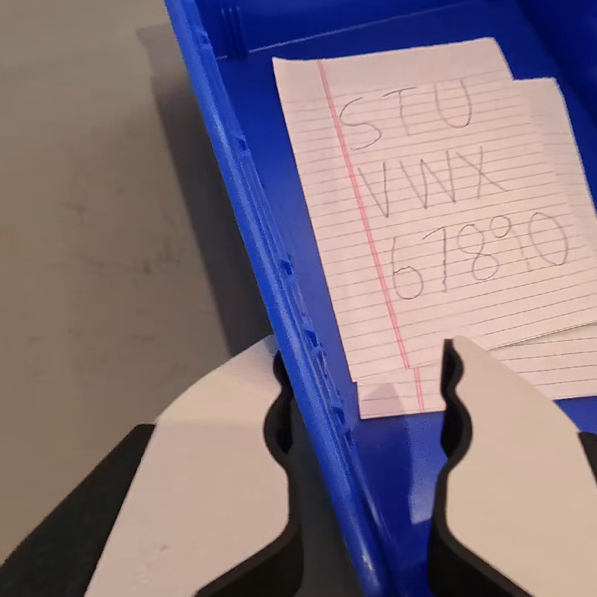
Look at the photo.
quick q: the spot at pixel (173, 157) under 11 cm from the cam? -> no
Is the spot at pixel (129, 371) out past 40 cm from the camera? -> no
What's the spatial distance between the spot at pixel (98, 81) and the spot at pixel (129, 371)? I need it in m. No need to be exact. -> 0.16 m
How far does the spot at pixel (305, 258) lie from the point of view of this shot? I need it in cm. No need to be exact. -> 23 cm
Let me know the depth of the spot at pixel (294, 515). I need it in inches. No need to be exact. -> 3 in
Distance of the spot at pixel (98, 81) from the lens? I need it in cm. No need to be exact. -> 29 cm
